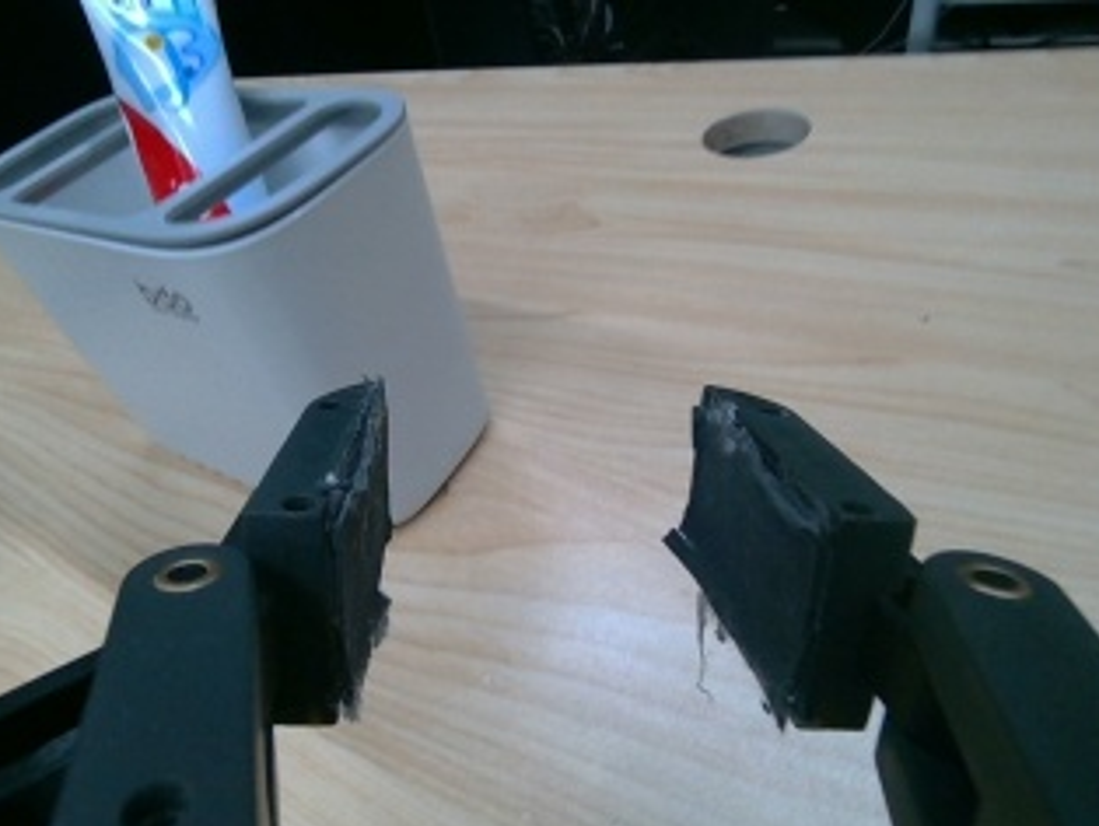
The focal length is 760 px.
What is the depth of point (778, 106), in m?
0.383
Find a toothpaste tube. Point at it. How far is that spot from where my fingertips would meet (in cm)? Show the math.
Where the fingertips would meet: pixel (538, 464), depth ≈ 11.2 cm
Toothpaste tube: pixel (155, 36), depth ≈ 21.1 cm
Ahead = object depth - fingertip depth = 21.1 - 11.2 = 9.9 cm
Right of the fingertips ≈ -9.9 cm
Down from the fingertips ≈ -11.3 cm
Straight-line distance = √(ahead² + right² + down²) = √(9.9² + (-9.9)² + (-11.3)²) = 18.0 cm
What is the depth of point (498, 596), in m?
0.216
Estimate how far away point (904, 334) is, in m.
0.250
